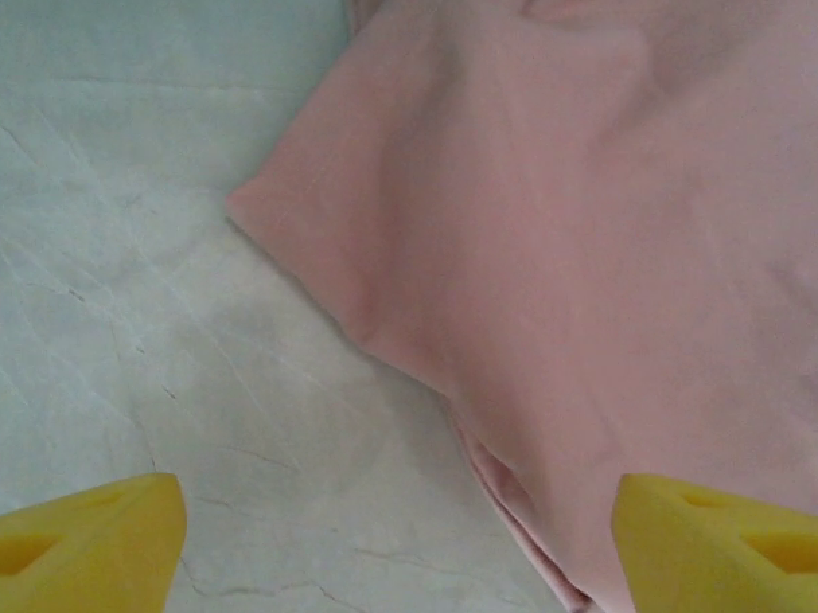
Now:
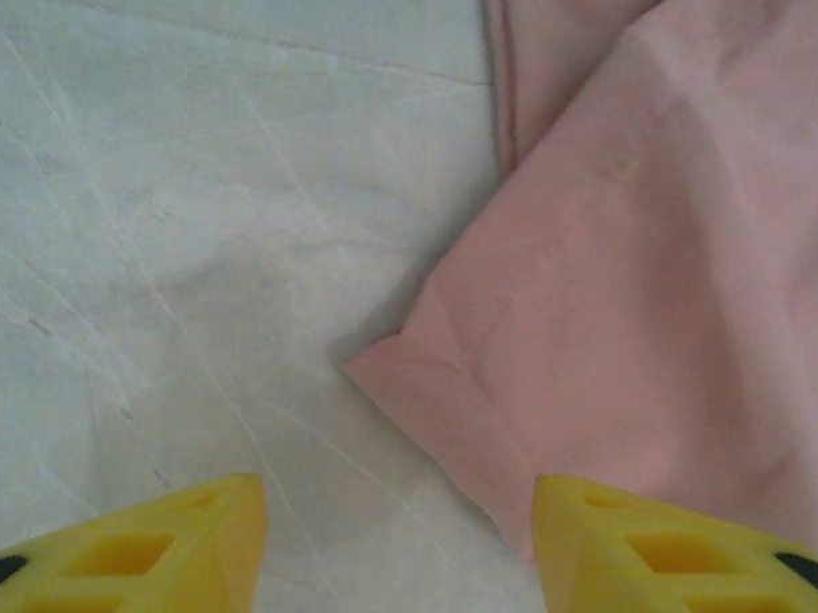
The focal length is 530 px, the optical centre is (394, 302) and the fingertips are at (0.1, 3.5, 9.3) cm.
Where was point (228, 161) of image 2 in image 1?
[192, 172]
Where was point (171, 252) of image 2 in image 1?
[159, 237]
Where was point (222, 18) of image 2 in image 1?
[177, 75]
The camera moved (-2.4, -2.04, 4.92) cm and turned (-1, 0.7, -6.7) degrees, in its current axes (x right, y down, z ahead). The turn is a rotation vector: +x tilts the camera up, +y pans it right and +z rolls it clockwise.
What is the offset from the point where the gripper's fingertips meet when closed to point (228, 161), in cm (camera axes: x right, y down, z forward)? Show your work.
Match in image 1: (192, 172)
Lens distortion: small
With the camera's turn undone = (192, 172) rotated by (1, -0.7, 6.7) degrees = (201, 138)
Disparity in x = 201 - 228 = -27 px
Pixels from centre = 201 - 394 = -193 px
Depth = (focal length × move right - pixels from centre × move ahead) / disparity = (530 × (-2.4) - (-193) × 4.92) / (-27) = (-1272 - (-949.56)) / (-27) = -322.44 / (-27) = 11.9 cm
Right of the camera = (x - centre x) × depth / focal length = (228 - 394) × 11.9 / 530 = -3.7 cm
Down from the camera = (y - centre y) × depth / focal length = (161 - 302) × 11.9 / 530 = -3.2 cm
From the fingertips = (right, down, depth) - fingertips = (-3.7, -3.2, 11.9) - (0.1, 3.5, 9.3) = (-3.8, -6.7, 2.6) cm
Between the fingers? no
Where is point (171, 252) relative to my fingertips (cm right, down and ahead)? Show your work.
Match in image 1: (159, 237)
Lens distortion: small
With the camera's turn undone = (159, 237) rotated by (1, -0.7, 6.7) degrees = (160, 200)
Disparity in y = 200 - 252 = -52 px
Pixels from centre = 200 - 302 = -102 px
Depth = (focal length × move down - pixels from centre × move ahead) / disparity = (530 × (-2.04) - (-102) × 4.92) / (-52) = (-1081.2 - (-501.84)) / (-52) = -579.36 / (-52) = 11.1 cm
Right of the camera = (x - centre x) × depth / focal length = (171 - 394) × 11.1 / 530 = -4.7 cm
Down from the camera = (y - centre y) × depth / focal length = (252 - 302) × 11.1 / 530 = -1.0 cm
From the fingertips = (right, down, depth) - fingertips = (-4.7, -1.0, 11.1) - (0.1, 3.5, 9.3) = (-4.8, -4.5, 1.8) cm
Between the fingers? no
